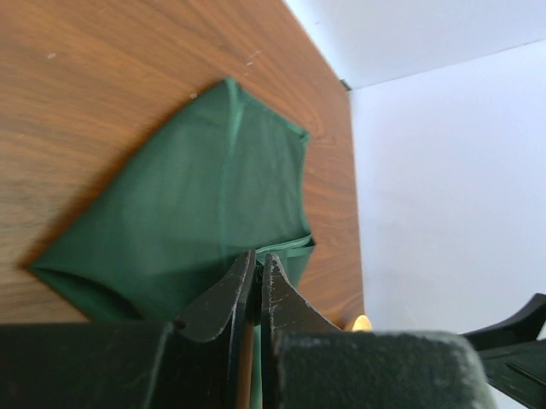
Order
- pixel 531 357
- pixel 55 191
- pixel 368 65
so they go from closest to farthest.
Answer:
pixel 55 191, pixel 531 357, pixel 368 65

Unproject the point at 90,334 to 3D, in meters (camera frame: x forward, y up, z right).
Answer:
(0.033, -0.013, -0.019)

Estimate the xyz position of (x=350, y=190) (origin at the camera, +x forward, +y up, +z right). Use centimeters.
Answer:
(68.2, 3.4, 14.7)

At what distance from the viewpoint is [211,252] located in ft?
0.887

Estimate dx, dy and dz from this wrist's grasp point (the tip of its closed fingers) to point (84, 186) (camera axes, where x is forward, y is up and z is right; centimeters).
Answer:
(3.3, 3.6, -9.9)

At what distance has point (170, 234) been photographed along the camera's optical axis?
234mm

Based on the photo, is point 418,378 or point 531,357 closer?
point 418,378

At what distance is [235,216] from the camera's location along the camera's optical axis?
1.008 feet

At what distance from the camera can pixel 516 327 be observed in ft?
1.083

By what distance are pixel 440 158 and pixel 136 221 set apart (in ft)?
2.202

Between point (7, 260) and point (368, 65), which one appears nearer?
point (7, 260)

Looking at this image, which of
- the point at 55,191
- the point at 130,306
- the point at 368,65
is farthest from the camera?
the point at 368,65

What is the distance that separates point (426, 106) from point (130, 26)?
0.673 m

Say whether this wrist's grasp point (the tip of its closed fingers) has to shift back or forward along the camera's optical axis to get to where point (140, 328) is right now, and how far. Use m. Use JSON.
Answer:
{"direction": "back", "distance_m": 0.113}

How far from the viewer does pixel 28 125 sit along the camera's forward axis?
0.160 meters

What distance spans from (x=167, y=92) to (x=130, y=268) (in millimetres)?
131

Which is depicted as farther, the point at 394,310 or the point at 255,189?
the point at 394,310

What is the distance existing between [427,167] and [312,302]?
1.448 ft

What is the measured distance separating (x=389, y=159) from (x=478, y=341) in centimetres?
49.3

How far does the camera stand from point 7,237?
0.485 ft

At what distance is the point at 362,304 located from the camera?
0.677 m

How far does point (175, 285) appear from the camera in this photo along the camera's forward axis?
23.1 centimetres

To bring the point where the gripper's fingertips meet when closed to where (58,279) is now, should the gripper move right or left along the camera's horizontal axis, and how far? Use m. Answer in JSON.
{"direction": "left", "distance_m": 0.100}

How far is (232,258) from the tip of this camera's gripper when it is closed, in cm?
15.4

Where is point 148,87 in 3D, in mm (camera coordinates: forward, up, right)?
(229, 83, -91)

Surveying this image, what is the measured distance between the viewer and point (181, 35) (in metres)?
0.265

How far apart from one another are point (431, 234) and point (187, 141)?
1.985ft
